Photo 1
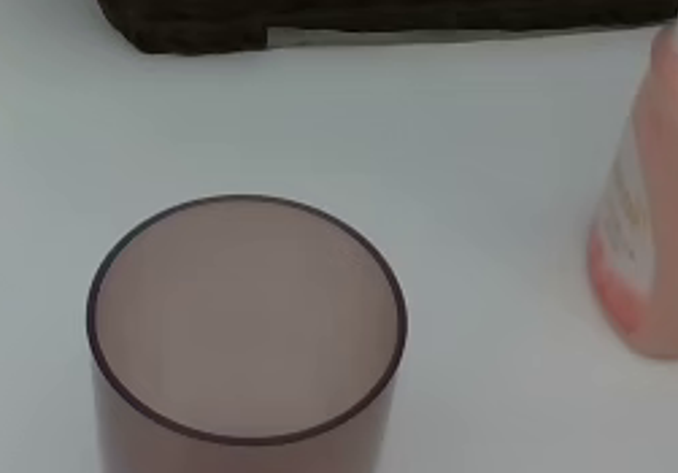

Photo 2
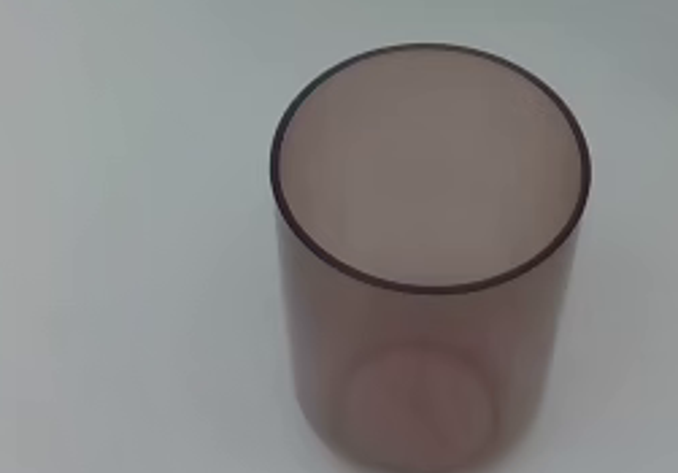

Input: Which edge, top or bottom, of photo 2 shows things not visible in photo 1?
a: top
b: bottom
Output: b
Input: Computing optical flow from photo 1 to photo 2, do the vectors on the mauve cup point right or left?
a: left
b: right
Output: b
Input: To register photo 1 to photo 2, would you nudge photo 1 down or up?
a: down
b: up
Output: b
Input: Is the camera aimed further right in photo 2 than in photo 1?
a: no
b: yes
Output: a
